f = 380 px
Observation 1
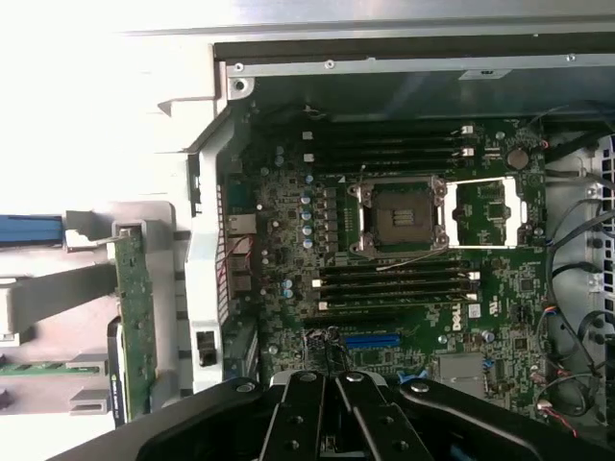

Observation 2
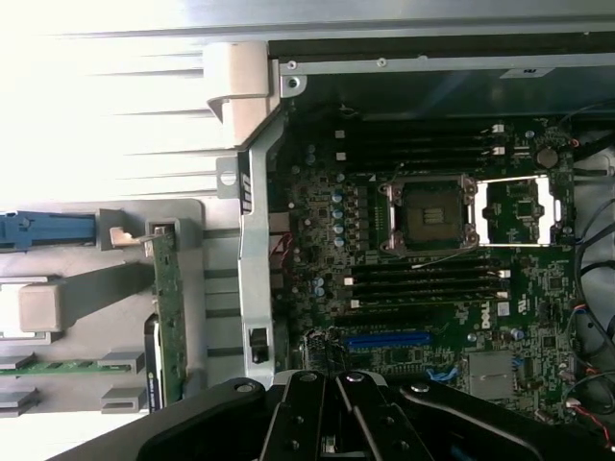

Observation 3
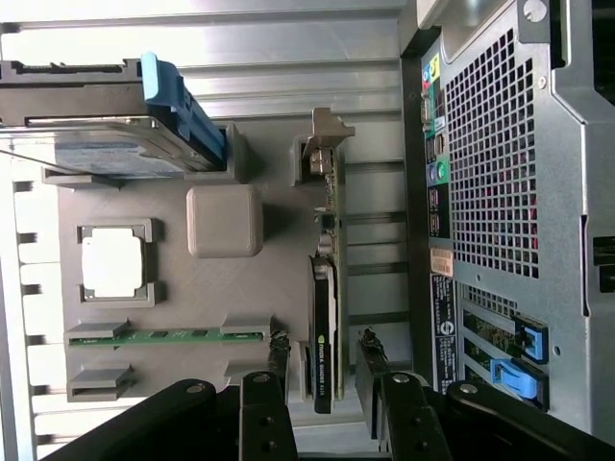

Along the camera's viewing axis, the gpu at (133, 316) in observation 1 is 0.309 metres out.
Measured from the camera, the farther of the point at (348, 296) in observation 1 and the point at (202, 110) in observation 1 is the point at (348, 296) in observation 1.
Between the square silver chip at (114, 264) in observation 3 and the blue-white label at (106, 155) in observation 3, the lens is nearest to the blue-white label.
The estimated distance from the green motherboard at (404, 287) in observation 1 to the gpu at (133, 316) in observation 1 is 0.241 metres.
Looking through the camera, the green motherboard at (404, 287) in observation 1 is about 0.359 metres away.
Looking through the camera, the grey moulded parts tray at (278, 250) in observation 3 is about 0.290 metres away.
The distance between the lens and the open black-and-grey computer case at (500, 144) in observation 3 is 0.179 metres.
